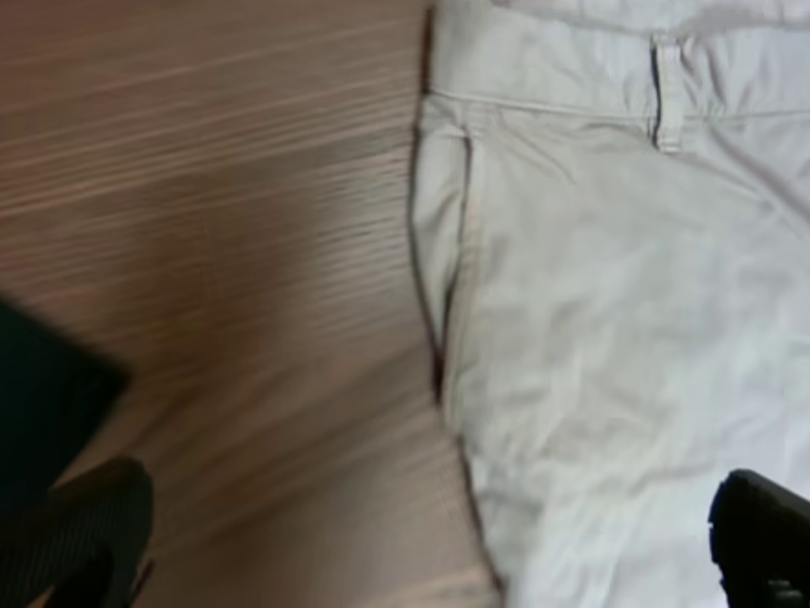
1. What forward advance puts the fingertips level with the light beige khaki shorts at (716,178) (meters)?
~0.224 m
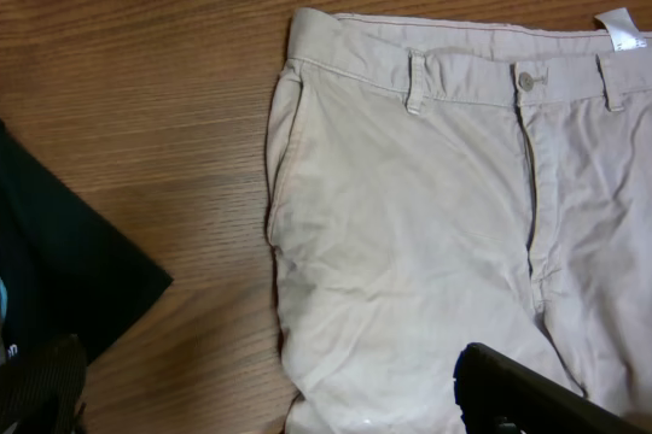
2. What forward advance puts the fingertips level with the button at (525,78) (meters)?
~0.311 m
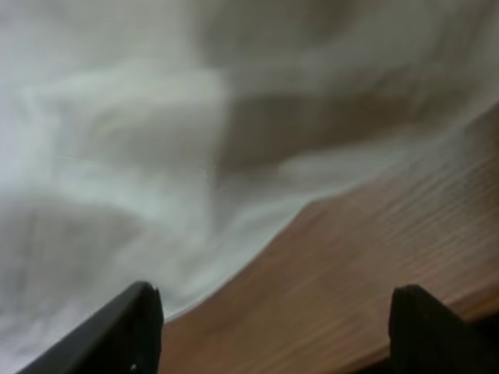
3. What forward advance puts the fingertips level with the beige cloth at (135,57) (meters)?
~0.098 m
